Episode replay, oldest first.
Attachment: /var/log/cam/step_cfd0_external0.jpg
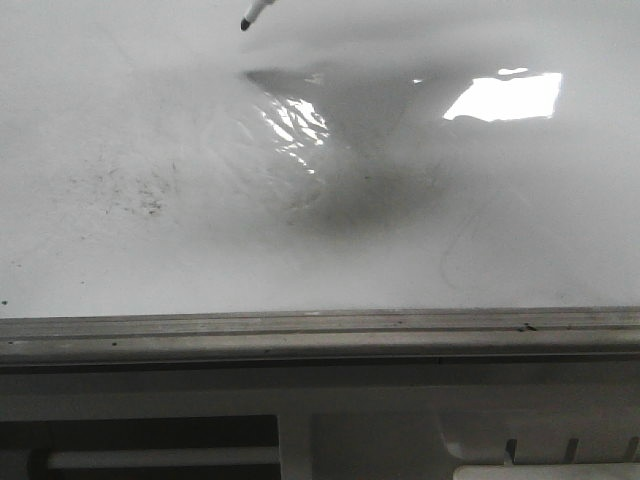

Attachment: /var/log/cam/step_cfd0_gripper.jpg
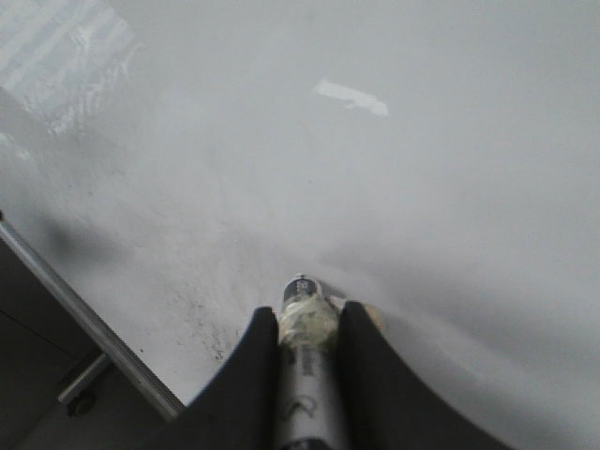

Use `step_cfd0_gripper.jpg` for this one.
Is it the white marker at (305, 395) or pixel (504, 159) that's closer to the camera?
The white marker at (305, 395)
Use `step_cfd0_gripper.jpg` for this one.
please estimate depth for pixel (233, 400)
Roughly 7.3 cm
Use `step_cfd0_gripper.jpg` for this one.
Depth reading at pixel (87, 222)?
Roughly 34.7 cm
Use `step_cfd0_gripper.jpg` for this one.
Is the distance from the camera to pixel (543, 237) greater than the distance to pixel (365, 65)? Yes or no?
No
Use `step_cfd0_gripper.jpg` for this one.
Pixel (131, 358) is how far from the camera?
Roughly 32.9 cm
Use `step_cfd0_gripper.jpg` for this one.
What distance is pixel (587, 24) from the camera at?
Roughly 14.2 cm
